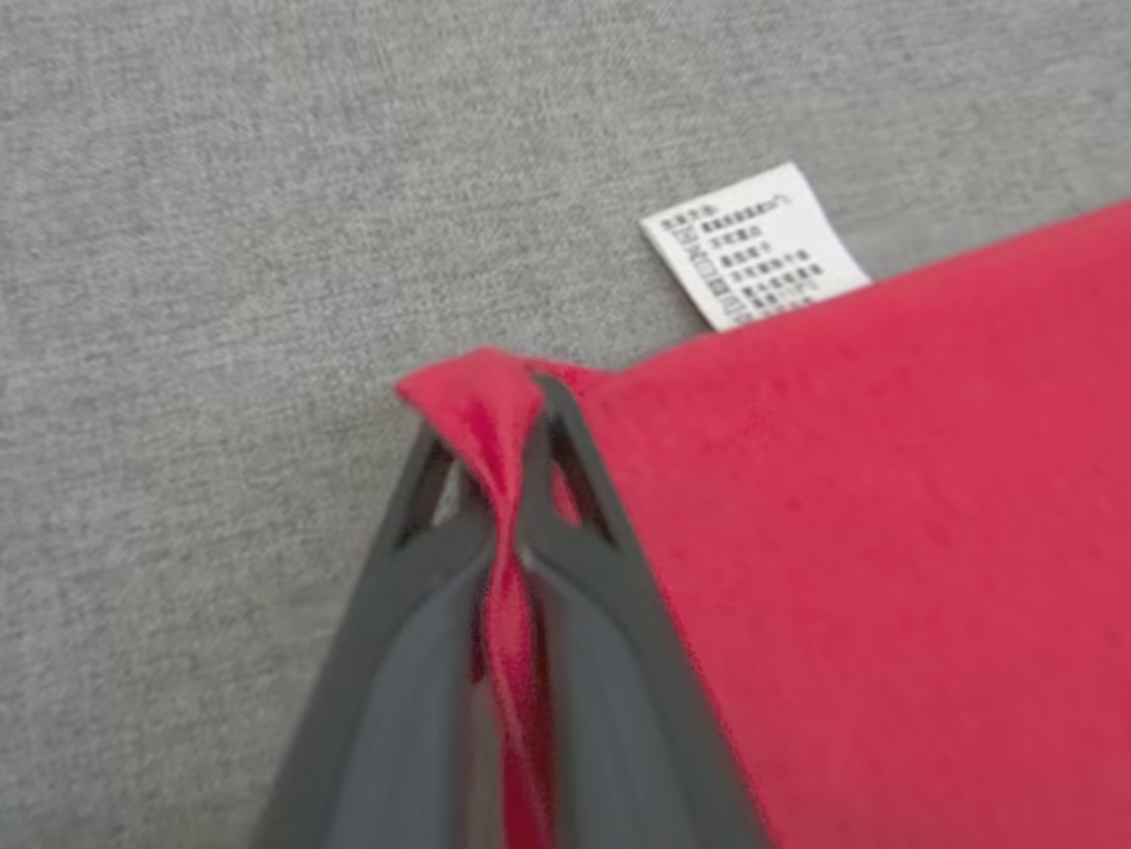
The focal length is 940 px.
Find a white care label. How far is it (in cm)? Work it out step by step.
Position in the image: (751, 244)
Edge pixels: (730, 186), (777, 311)
Apparent size = sqrt((777 - 730)**2 + (311 - 186)**2) = 134 px
Real size ~ 2.0 cm
Depth = focal length * real size / apparent size = 940 * 2.0 / 134 = 14.0 cm
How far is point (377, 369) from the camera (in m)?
0.12
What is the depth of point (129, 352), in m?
0.12
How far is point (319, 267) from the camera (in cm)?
12.7
